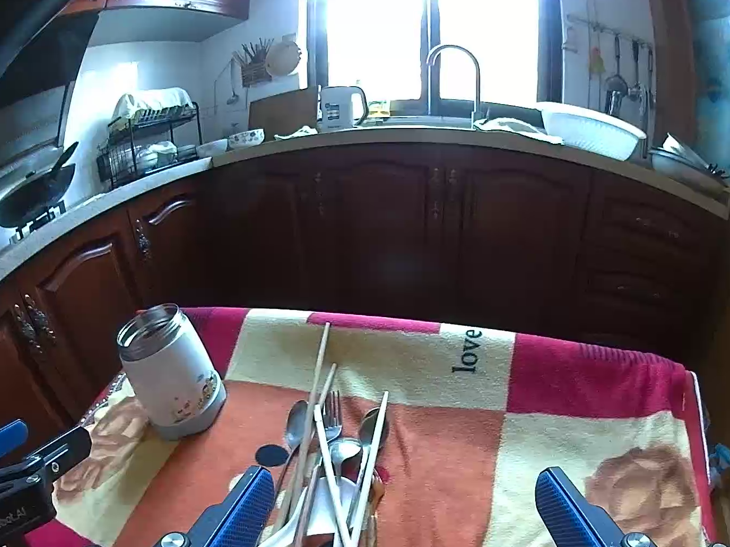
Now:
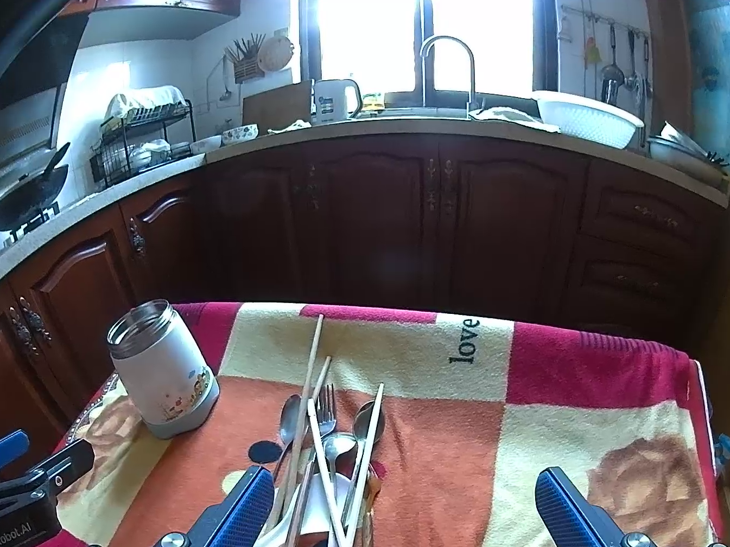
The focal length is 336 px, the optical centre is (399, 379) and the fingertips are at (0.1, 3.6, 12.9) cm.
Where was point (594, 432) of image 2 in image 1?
[592, 441]
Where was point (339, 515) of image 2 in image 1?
[344, 518]
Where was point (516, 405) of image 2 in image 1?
[517, 414]
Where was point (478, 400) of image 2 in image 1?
[480, 408]
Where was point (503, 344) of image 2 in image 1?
[504, 355]
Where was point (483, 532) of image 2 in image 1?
[483, 535]
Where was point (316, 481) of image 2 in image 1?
[322, 484]
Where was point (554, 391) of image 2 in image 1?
[554, 400]
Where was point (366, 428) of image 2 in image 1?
[371, 434]
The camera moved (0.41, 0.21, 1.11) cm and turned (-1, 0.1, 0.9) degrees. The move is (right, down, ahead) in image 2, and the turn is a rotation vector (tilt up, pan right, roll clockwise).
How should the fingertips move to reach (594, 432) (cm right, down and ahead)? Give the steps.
In image 1: (592, 441)
Lens distortion: too large to triangulate
Depth by eye: about 29.8 cm
Right of the camera: about 19.8 cm
Down from the camera: about 5.5 cm
From the fingertips = (right, down, depth) - fingertips = (19.8, 5.5, 29.8) - (0.1, 3.6, 12.9) = (19.7, 1.9, 16.9) cm
Between the fingers? no
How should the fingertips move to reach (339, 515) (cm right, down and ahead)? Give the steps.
In image 1: (344, 518)
Lens distortion: small
Corrected for the turn = (344, 518) rotated by (1, -0.1, -0.9) degrees = (346, 512)
Shift in x = 346 - 339 = 7 px, too small to triangulate
Depth by eye: about 24.8 cm
Right of the camera: about -4.8 cm
Down from the camera: about 10.8 cm
From the fingertips = (right, down, depth) - fingertips = (-4.8, 10.8, 24.8) - (0.1, 3.6, 12.9) = (-4.9, 7.2, 11.9) cm
Between the fingers? no
